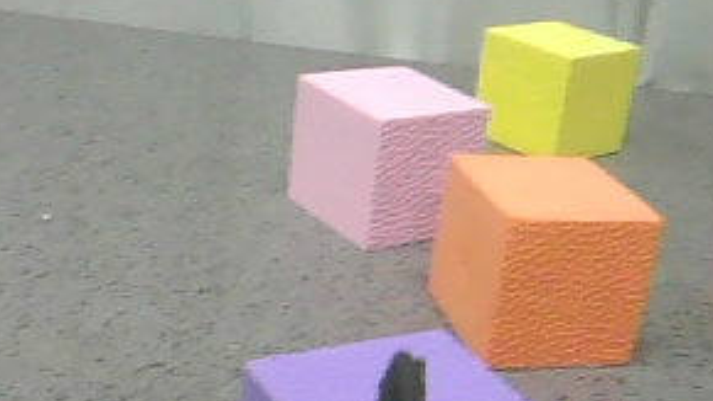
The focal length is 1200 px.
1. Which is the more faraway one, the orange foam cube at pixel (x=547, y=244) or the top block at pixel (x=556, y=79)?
The top block
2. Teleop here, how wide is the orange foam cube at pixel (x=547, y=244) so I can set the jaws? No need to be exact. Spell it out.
Eighty-four millimetres
